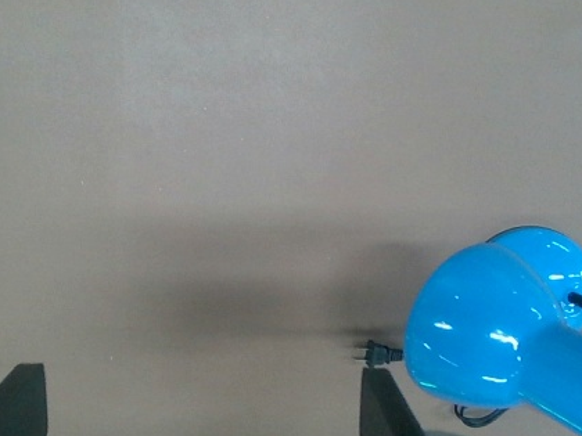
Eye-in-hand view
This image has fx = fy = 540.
<question>Are the camera and point column 201, row 20 separated by more than 0.3 meters?
(A) No (B) Yes</question>
<answer>B</answer>
<question>In this picture, how far from the camera is point column 320, row 80?
(A) 0.383 meters (B) 0.538 meters (C) 0.194 meters (D) 0.272 meters</question>
<answer>B</answer>
<question>Let me know the depth of point column 345, row 40.
(A) 0.534 meters (B) 1.160 meters</question>
<answer>A</answer>
<question>Between point column 287, row 330 and point column 324, row 417, how far is it?
(A) 0.024 meters (B) 0.108 meters (C) 0.051 meters</question>
<answer>B</answer>
<question>How far is point column 31, row 36 from where the picture was taken?
(A) 0.985 meters (B) 0.504 meters</question>
<answer>B</answer>
<question>How far is point column 567, row 159 from where the picture was taken?
(A) 2.208 meters (B) 1.128 meters (C) 0.576 meters</question>
<answer>C</answer>
<question>Estimate the distance between the camera and point column 324, row 417.
(A) 2.840 meters (B) 1.010 meters (C) 0.602 meters (D) 1.693 meters</question>
<answer>C</answer>
<question>In this picture, how far from the camera is point column 287, row 330?
(A) 0.168 meters (B) 0.313 meters (C) 0.581 meters</question>
<answer>C</answer>
